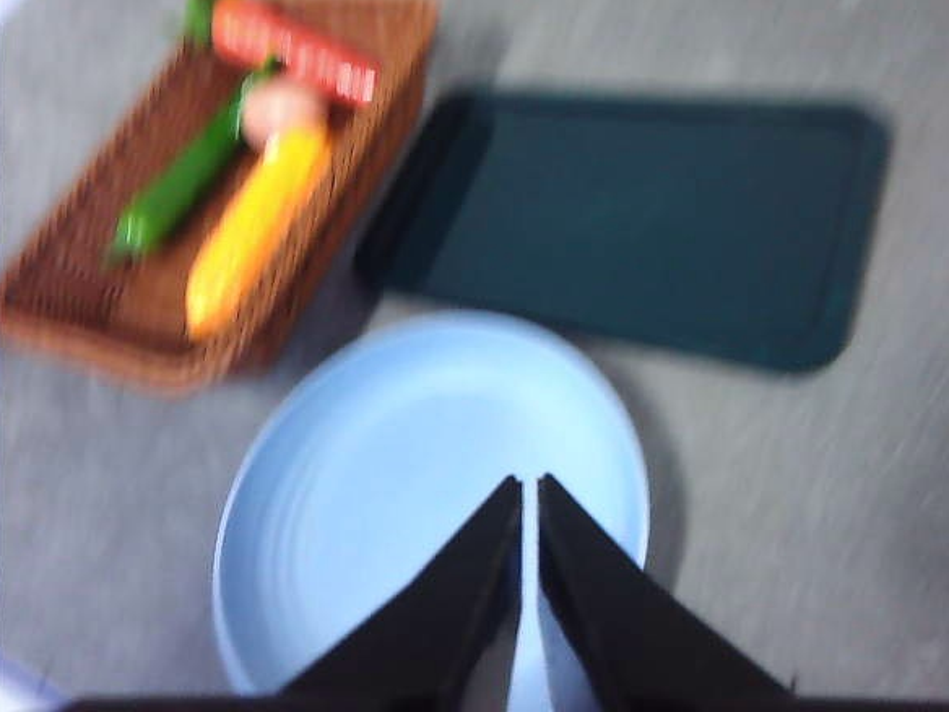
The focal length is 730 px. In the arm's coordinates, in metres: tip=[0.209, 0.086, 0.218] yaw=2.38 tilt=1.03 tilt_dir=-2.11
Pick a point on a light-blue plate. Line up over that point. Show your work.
Light-blue plate: at (392, 442)
Spot straight below the gripper: (704, 686)
Error right in the image: about -0.139 m
Error up in the image: about 0.115 m
Image right, in the arm's axes = (cos(yaw), sin(yaw)) = (cos(2.38), sin(2.38)) = (-0.724, 0.690)
Image up, in the arm's axes = (-sin(yaw), cos(yaw)) = (-0.690, -0.724)
Move = error right * image right + error up * image up = -0.139 * (-0.724, 0.690) + 0.115 * (-0.690, -0.724) = (0.021, -0.179) m
New position = tip + move = (0.209, 0.086) + (0.021, -0.179) = (0.230, -0.093) m
Distance to move = sqrt(0.021^2 + (-0.179)^2) = 0.180 m
Lined up before the move (within 0.02 m)? 0.180 >= 0.02, so no
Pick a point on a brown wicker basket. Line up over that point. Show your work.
Brown wicker basket: at (114, 321)
Spot straight below the gripper: (704, 686)
Error right in the image: about -0.329 m
Error up in the image: about 0.216 m
Image right, in the arm's axes = (cos(yaw), sin(yaw)) = (cos(2.38), sin(2.38)) = (-0.724, 0.690)
Image up, in the arm's axes = (-sin(yaw), cos(yaw)) = (-0.690, -0.724)
Move = error right * image right + error up * image up = -0.329 * (-0.724, 0.690) + 0.216 * (-0.690, -0.724) = (0.089, -0.383) m
New position = tip + move = (0.209, 0.086) + (0.089, -0.383) = (0.298, -0.297) m
Distance to move = sqrt(0.089^2 + (-0.383)^2) = 0.393 m
Lined up before the move (within 0.02 m)? 0.393 >= 0.02, so no
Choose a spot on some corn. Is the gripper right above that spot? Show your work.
Corn: at (255, 223)
Spot straight below the gripper: (704, 686)
Error right in the image: about -0.209 m
Error up in the image: about 0.237 m
Image right, in the arm's axes = (cos(yaw), sin(yaw)) = (cos(2.38), sin(2.38)) = (-0.724, 0.690)
Image up, in the arm's axes = (-sin(yaw), cos(yaw)) = (-0.690, -0.724)
Move = error right * image right + error up * image up = -0.209 * (-0.724, 0.690) + 0.237 * (-0.690, -0.724) = (-0.012, -0.316) m
New position = tip + move = (0.209, 0.086) + (-0.012, -0.316) = (0.197, -0.230) m
Distance to move = sqrt((-0.012)^2 + (-0.316)^2) = 0.316 m
Lined up (within 0.02 m)? 0.316 >= 0.02, so no
